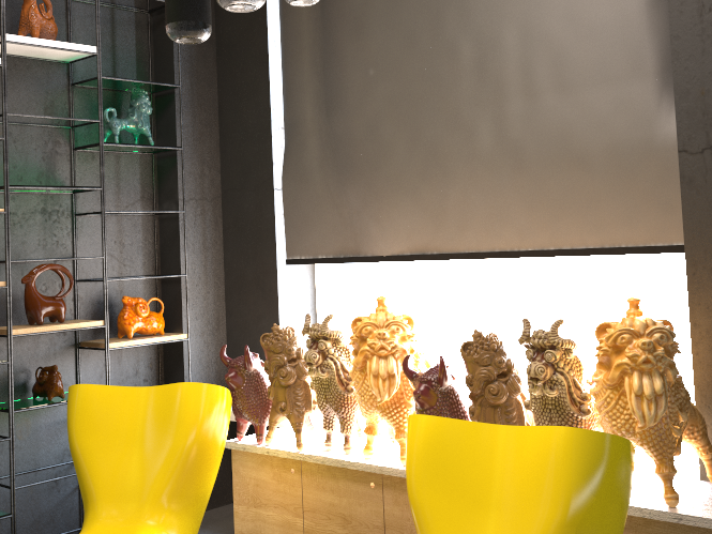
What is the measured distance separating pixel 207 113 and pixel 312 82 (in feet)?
2.49

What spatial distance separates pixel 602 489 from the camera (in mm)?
2452

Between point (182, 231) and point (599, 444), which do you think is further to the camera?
point (182, 231)

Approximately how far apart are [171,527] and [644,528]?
168 centimetres

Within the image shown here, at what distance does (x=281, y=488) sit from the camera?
419 cm

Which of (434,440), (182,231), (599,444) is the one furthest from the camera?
(182,231)

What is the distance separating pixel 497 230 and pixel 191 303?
6.18 feet

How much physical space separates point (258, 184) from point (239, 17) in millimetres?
945

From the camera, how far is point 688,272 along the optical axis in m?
3.30

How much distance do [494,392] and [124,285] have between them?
246cm

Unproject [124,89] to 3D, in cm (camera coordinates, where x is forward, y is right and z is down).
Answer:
(505, -124, -96)

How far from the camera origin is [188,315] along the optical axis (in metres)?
5.05

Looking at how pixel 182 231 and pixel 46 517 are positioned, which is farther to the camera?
pixel 182 231

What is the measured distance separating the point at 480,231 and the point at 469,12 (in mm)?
978

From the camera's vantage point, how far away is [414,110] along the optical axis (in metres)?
4.36

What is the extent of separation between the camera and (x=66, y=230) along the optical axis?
483cm

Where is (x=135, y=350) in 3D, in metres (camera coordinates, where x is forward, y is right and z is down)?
(5.12, -1.17, 0.44)

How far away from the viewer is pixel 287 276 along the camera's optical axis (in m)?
5.10

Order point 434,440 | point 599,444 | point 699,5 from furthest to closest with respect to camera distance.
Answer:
point 699,5, point 434,440, point 599,444

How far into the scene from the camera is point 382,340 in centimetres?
364

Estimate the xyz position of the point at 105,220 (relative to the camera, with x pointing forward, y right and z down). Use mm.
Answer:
(4675, -1233, -229)

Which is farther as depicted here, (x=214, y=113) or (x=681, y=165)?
(x=214, y=113)

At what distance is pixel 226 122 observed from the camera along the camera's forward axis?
5.28 metres
